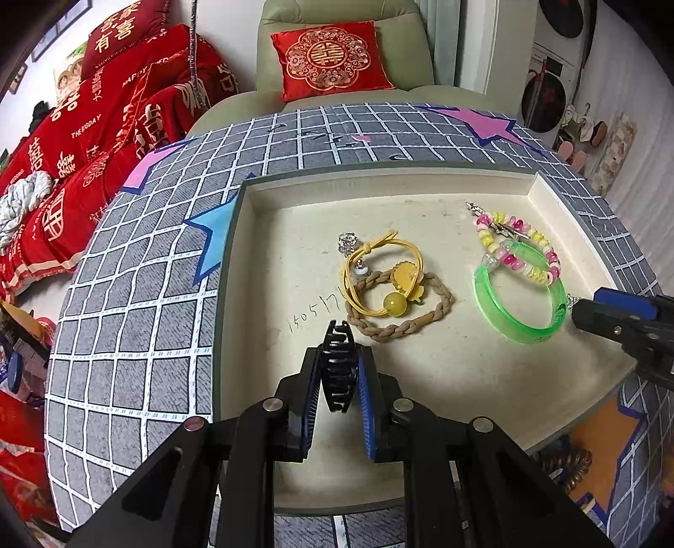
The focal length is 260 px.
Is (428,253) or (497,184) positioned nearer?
(428,253)

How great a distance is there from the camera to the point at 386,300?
0.143 m

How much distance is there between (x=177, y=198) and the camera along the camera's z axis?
0.780ft

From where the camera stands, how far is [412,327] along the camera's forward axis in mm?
141

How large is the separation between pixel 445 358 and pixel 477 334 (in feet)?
0.090

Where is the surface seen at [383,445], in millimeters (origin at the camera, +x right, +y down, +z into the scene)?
(12, 42, 60)

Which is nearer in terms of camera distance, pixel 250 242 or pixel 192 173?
pixel 250 242

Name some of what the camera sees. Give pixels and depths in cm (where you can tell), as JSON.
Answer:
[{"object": "tan braided cord", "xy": [405, 312]}, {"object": "red cushion", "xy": [331, 59]}, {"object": "cream tray", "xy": [261, 270], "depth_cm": 17.0}]

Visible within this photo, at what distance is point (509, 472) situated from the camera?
4.4 centimetres

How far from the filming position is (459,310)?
0.489ft

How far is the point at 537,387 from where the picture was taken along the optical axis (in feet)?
0.385

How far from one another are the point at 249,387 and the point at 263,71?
121.1cm

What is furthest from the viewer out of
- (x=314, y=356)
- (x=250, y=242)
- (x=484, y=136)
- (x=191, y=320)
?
(x=484, y=136)

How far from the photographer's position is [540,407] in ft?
0.363

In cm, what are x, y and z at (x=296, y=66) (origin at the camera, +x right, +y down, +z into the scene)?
(-15.5, -79.7, 67.0)

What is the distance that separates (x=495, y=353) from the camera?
0.132 meters

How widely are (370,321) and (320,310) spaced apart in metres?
0.030

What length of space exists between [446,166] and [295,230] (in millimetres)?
138
